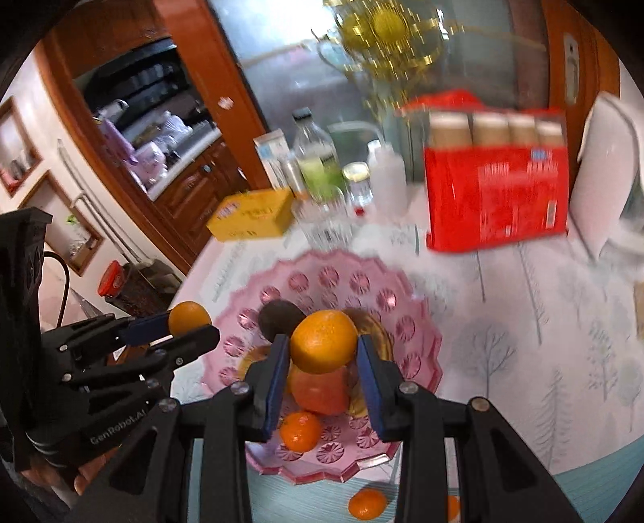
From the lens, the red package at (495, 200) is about 263 mm away.
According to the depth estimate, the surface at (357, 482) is 204 mm from the camera.
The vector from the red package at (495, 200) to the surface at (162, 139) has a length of 1548 mm.
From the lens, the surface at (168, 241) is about 1039 mm away.
